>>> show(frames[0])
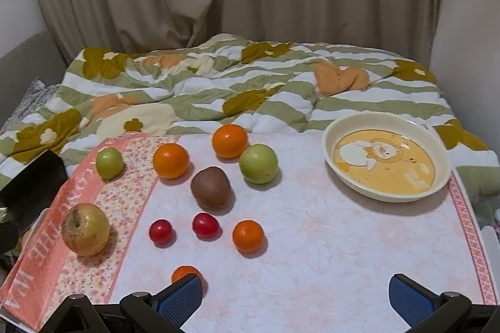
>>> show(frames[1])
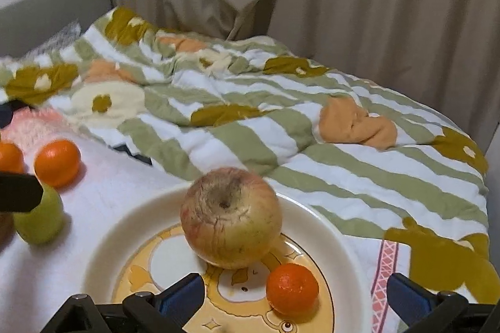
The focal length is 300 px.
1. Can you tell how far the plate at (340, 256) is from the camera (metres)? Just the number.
0.213
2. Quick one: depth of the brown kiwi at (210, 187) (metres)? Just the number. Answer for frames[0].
0.367
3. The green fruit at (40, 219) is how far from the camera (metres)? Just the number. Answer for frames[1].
0.178
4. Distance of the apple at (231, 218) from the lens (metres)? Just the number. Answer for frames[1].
0.181
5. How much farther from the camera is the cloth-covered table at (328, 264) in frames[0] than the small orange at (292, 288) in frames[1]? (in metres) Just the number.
0.147
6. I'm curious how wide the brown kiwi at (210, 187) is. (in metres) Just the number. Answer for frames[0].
0.051
